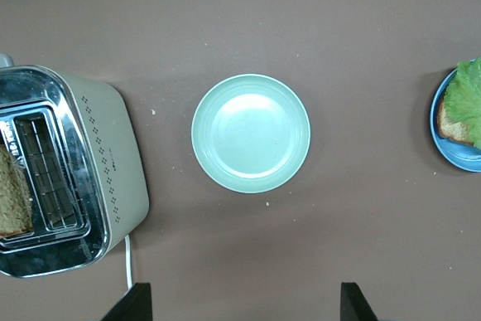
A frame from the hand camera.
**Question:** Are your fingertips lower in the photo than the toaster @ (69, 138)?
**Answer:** yes

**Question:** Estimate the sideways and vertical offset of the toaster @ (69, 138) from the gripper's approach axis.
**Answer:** left: 221 millimeters, then up: 77 millimeters

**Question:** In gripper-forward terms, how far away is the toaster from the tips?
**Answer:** 213 millimeters

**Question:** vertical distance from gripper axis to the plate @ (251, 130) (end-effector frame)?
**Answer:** up: 92 millimeters

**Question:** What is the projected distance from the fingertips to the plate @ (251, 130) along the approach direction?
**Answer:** 399 millimeters

